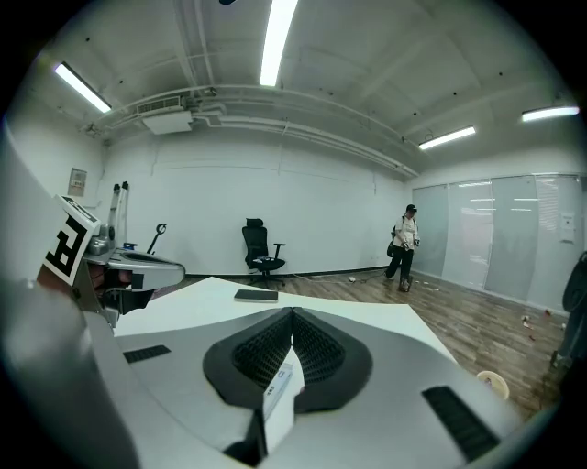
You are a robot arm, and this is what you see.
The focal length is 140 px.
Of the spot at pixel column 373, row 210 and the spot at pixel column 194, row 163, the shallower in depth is the spot at pixel column 194, row 163.
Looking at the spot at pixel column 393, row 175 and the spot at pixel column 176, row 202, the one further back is the spot at pixel column 393, row 175.
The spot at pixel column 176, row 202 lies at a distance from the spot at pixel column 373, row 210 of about four hundred twenty-six centimetres.
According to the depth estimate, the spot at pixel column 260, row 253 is two hundred thirty-nine centimetres from the camera.
